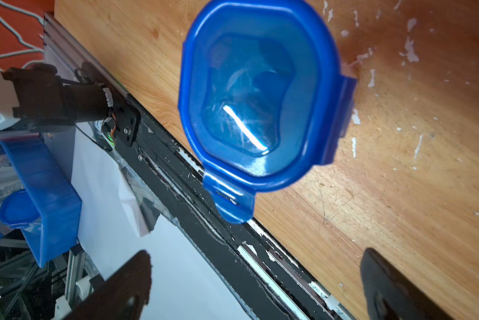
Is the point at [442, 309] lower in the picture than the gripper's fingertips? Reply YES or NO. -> YES.
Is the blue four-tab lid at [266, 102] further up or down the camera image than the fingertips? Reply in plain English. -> The blue four-tab lid at [266, 102] is further up in the camera image.
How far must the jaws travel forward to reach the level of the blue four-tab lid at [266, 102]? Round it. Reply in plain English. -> Along the tool axis, the blue four-tab lid at [266, 102] sits beyond the tool tip by 3 centimeters.
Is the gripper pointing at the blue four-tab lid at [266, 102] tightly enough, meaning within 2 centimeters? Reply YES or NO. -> NO
